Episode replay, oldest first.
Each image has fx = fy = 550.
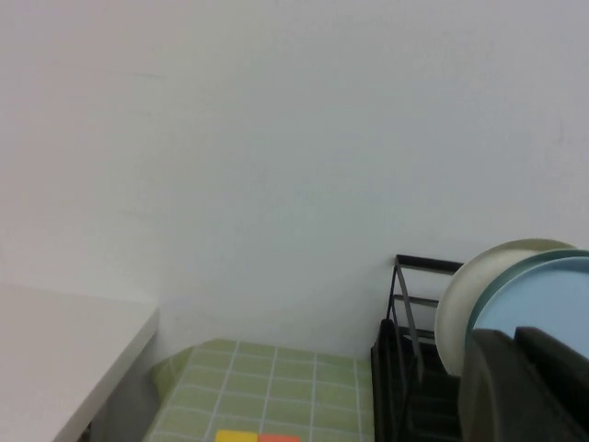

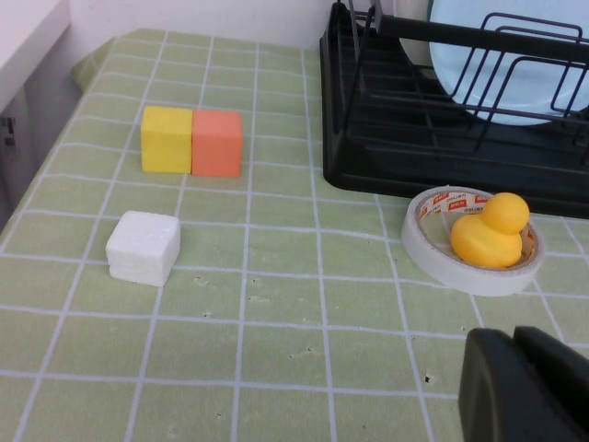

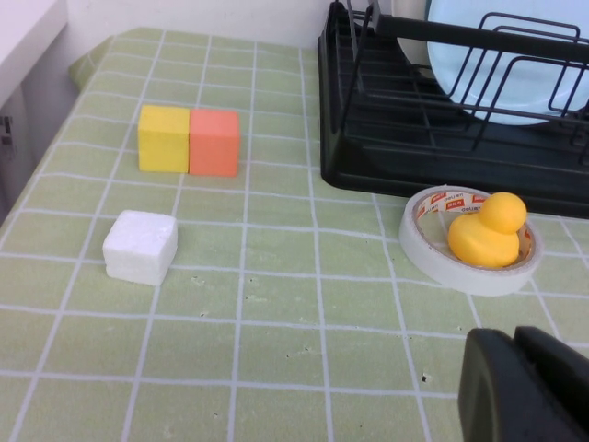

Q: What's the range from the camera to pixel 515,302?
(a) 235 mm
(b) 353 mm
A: b
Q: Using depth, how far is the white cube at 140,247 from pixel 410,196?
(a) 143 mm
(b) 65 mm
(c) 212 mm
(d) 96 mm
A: c
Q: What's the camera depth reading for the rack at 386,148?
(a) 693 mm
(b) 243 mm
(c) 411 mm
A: c
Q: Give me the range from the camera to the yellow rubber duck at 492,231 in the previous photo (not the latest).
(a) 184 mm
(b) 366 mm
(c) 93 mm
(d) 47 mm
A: b
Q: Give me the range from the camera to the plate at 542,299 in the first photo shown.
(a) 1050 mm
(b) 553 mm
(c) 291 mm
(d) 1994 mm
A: b
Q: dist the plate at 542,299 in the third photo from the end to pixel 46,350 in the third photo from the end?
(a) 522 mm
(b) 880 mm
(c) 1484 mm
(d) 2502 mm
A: a
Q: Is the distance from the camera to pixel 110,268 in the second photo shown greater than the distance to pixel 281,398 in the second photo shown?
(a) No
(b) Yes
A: b
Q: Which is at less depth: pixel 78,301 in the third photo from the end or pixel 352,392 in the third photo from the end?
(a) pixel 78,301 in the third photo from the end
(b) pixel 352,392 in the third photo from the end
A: b
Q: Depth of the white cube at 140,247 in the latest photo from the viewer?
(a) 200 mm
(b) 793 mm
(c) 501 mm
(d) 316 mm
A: d
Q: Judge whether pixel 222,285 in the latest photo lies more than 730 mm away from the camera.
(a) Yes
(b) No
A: b
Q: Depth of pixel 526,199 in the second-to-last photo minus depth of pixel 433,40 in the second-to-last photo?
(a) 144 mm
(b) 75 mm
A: b
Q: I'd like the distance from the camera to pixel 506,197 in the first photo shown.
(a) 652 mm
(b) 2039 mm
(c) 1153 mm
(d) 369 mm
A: a
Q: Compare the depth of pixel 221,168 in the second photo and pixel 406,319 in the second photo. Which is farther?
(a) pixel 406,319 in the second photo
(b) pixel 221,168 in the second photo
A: b
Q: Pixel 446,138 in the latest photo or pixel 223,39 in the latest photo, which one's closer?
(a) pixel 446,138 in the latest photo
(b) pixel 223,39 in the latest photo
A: a
